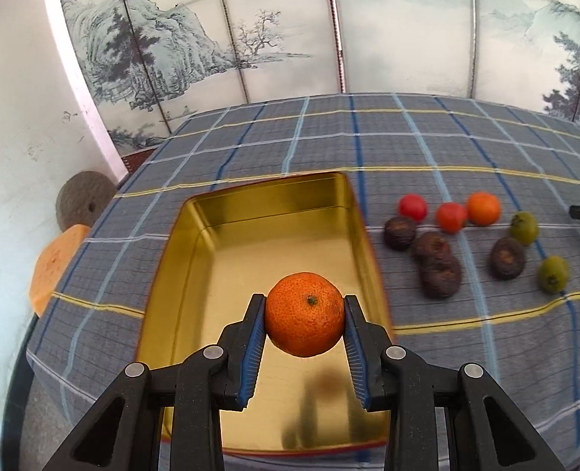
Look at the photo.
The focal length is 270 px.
**From the camera's point of view, how much farther is pixel <312, 220> than pixel <411, 269>? Tell me briefly.**
Approximately 64 mm.

**From the camera's point of view, how much farther is pixel <519, 153> than pixel <301, 426>? Tell me briefly.**
Approximately 161 mm.

**From the camera's point of view, how much farther is pixel <522, 239> than pixel <217, 390>? Tell me briefly.**
Approximately 131 mm.

**Has pixel <514, 198> got more than 500 mm of space between it and the camera?**
no

**What's the as-the-crow-flies distance from pixel <522, 239> to pixel <519, 153>? Tell me briefly.**
Around 244 mm.

**Now find how far pixel <217, 390> is from pixel <312, 220>. Tell me briefly.**
approx 235 mm

**What is the distance between pixel <411, 269> and pixel <301, 426>, measured point to point? Tell me briefly.**
Approximately 163 mm.

